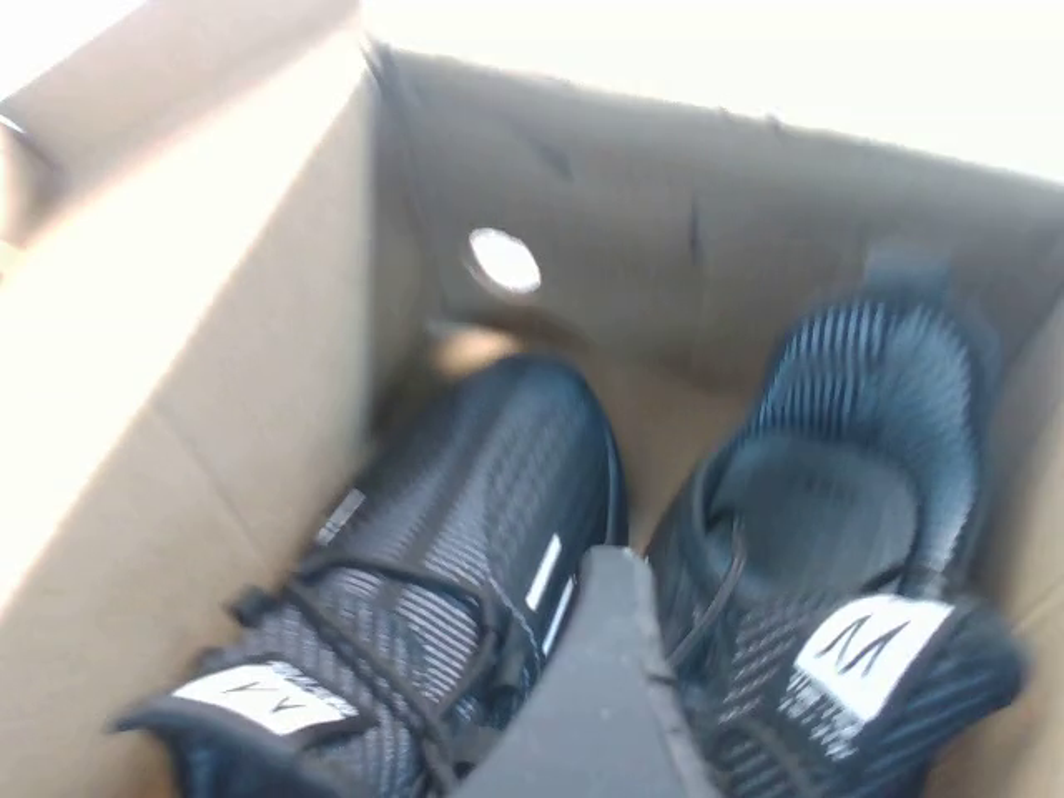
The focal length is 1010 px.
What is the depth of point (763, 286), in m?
0.32
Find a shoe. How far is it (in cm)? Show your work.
Position in the image: (848, 486)
Edges: (659, 529), (989, 414)
Size in pixels = sqrt((989 - 659)**2 + (529 - 414)**2) = 349 px
Actual size ~ 9.4 cm
Depth = focal length * actual size / size in pixels = 1010 * 9.4 / 349 = 27.2 cm
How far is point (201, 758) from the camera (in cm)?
21.3
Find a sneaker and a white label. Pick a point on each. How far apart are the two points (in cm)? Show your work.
Sneaker: at (852, 689), depth ~ 22.3 cm
White label: at (862, 649), depth ~ 22.6 cm
Difference across the image ~ 0.9 cm
Depth difference = 22.6 - 22.3 = 0.3 cm
Straight-line distance = sqrt(difference across the image**2 + depth difference**2) = sqrt(0.9**2 + 0.3**2) = 0.9 cm
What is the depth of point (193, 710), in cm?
19.8
